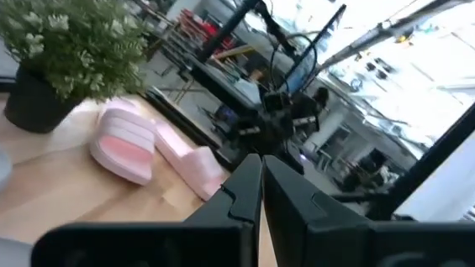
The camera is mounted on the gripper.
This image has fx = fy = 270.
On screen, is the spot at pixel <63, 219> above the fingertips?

no

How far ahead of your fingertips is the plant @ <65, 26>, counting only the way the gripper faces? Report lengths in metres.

~0.218 m

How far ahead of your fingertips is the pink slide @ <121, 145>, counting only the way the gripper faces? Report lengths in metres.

~0.291 m

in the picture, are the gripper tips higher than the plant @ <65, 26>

no

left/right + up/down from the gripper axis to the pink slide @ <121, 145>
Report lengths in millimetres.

left 194 mm, then down 131 mm

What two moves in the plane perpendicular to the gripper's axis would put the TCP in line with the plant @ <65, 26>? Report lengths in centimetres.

left 20.1 cm, then up 5.0 cm

